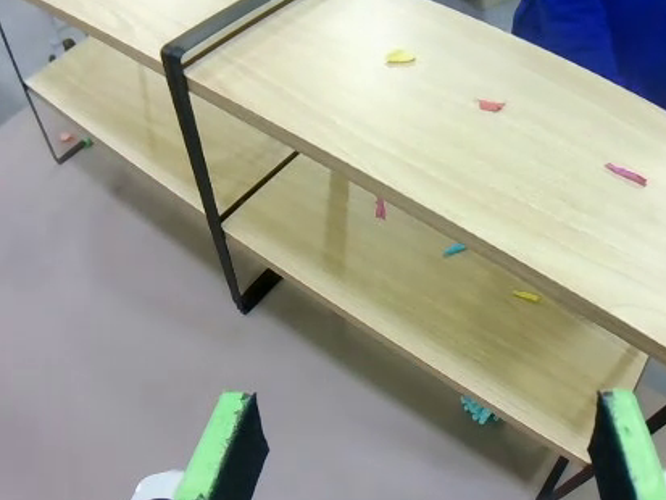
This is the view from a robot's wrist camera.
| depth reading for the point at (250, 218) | 555 mm |
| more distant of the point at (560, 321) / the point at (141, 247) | The point at (141, 247) |
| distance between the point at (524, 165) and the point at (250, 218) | 289 mm |
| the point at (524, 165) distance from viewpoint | 345 mm |
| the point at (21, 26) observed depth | 2489 mm |
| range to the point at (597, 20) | 542 mm |
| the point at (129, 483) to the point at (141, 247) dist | 304 mm |
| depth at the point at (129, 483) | 562 mm |
